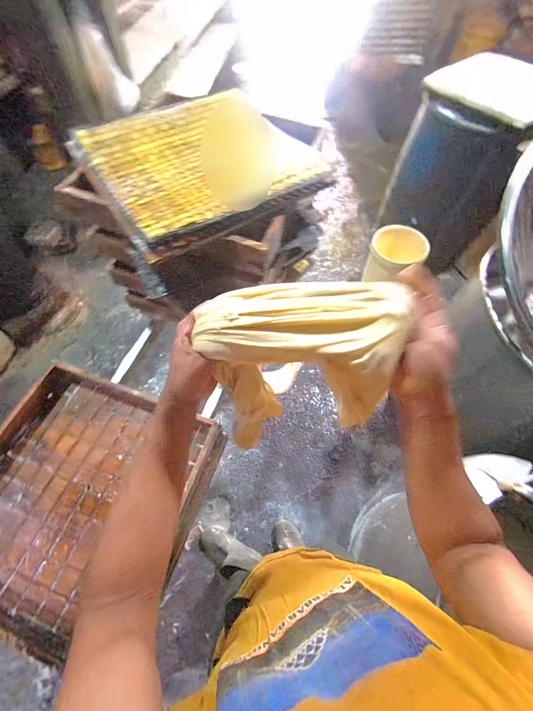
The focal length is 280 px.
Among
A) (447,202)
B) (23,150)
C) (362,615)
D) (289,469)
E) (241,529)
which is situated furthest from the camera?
(23,150)

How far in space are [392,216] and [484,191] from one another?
499 millimetres

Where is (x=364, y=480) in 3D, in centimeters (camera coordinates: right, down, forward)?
(47.2, 60.0, 135.6)

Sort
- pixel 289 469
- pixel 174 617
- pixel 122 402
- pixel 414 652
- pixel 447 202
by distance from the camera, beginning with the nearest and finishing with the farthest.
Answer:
pixel 414 652
pixel 122 402
pixel 174 617
pixel 289 469
pixel 447 202

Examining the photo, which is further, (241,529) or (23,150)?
(23,150)

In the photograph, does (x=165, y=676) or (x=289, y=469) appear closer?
(x=165, y=676)

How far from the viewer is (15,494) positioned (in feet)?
2.47

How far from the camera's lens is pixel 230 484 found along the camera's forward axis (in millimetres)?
1345

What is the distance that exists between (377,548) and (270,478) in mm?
546

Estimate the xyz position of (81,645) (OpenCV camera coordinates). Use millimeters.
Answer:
(-163, 256, 249)

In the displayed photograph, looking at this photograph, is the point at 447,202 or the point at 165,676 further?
the point at 447,202

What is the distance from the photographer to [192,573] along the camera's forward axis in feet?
3.80

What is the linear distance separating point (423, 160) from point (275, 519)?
6.787 feet

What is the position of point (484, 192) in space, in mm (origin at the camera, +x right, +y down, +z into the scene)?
(1175, -877, 1522)

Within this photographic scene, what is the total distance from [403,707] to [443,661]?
0.04 meters

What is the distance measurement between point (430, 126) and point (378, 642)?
2.04 m

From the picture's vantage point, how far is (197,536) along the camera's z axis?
1.24 metres

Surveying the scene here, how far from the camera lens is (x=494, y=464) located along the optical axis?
679mm

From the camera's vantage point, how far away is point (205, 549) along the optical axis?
120.8 cm

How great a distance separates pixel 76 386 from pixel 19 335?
115.4 centimetres

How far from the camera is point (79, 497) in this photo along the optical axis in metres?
0.75

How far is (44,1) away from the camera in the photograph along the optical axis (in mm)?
991

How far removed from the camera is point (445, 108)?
1365mm
